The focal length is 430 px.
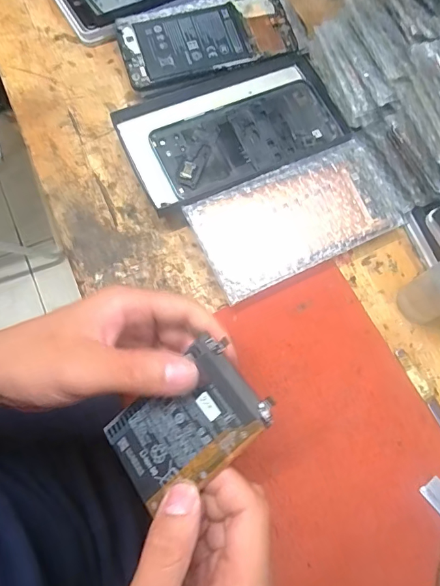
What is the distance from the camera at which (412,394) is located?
341 mm

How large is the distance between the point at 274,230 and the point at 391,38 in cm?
17.7

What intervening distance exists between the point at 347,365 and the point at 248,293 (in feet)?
0.32

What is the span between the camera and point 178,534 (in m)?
0.21

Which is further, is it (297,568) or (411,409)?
(411,409)

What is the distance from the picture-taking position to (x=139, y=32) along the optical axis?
40.4 cm

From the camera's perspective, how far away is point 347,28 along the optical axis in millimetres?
359

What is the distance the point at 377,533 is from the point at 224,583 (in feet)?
0.49

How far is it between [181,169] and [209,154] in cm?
3.0

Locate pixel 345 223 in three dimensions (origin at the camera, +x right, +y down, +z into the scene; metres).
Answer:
(0.106, -0.059, 0.359)

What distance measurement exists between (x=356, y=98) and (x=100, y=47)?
0.26 meters

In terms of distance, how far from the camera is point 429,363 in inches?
13.92

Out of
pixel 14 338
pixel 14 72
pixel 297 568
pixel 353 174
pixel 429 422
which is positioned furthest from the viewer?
pixel 14 72

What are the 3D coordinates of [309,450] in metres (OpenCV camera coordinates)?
(0.067, 0.116, 0.323)

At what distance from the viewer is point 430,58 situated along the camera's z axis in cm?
29.1

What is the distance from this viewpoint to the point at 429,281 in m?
0.32

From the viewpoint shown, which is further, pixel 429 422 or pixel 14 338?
pixel 429 422

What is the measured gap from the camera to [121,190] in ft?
1.27

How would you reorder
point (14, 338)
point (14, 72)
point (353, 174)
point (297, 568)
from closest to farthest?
point (14, 338) < point (297, 568) < point (353, 174) < point (14, 72)

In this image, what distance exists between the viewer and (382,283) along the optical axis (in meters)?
0.38

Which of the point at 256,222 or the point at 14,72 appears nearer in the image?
the point at 256,222

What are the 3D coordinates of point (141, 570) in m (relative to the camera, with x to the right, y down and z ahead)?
(-0.036, 0.130, 0.208)

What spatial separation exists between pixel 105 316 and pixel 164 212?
131 mm
